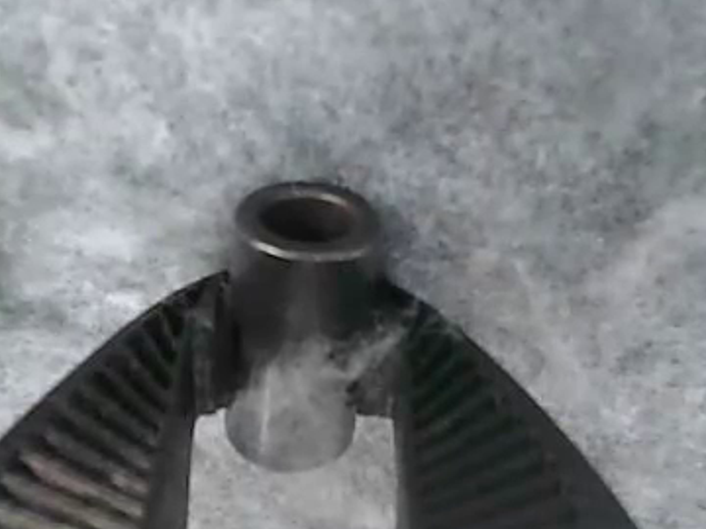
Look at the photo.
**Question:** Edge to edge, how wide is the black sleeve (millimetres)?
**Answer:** approximately 21 mm

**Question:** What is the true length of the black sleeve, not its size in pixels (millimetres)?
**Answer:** approximately 37 mm

